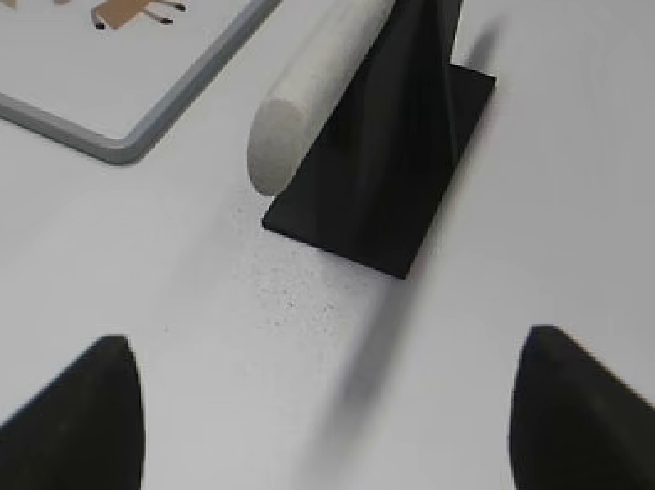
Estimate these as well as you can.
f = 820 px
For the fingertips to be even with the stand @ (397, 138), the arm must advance 0.29 meters.
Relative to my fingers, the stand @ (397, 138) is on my right.
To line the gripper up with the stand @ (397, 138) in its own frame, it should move 0.04 meters to the right and 0.06 meters down.
